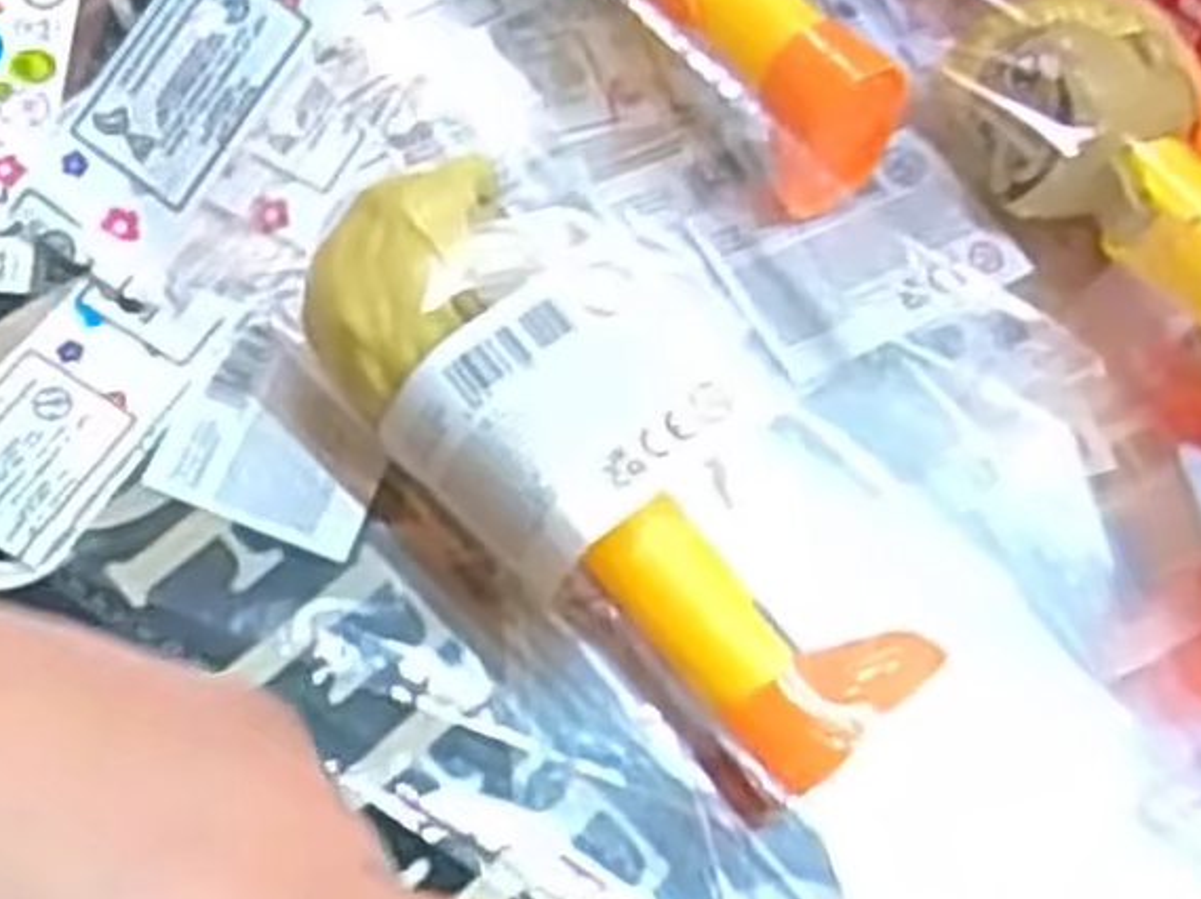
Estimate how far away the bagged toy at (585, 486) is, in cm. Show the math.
Endpoints: (351, 201), (871, 724)
Physical span: about 12.3 cm
Span in the image = sqrt((871 - 351)^2 + (724 - 201)^2) = 738 px
Focal length: about 1680 px
Depth = focal length * physical span / span in the image = 1680 * 12.3 / 738 = 28.0 cm
